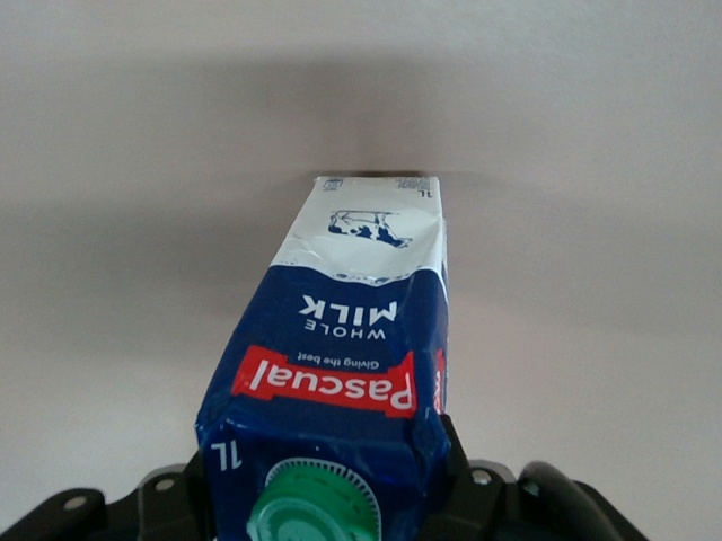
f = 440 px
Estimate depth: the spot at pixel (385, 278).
About 165 millimetres.
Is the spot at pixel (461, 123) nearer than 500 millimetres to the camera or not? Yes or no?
Yes
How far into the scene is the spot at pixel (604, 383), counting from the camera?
Close to 351 millimetres.
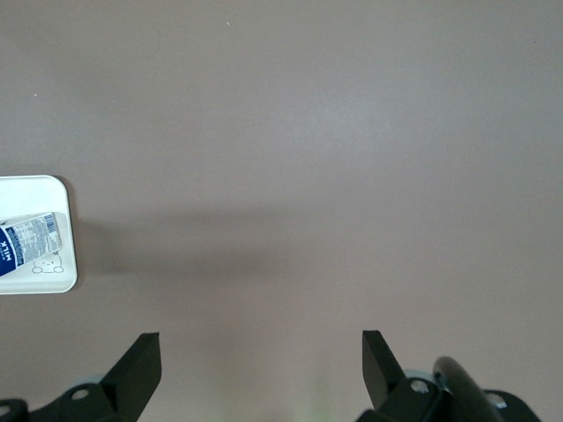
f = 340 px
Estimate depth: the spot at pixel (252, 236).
About 626 millimetres.
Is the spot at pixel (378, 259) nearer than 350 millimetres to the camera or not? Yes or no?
No
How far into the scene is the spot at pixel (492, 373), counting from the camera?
Close to 653 millimetres.
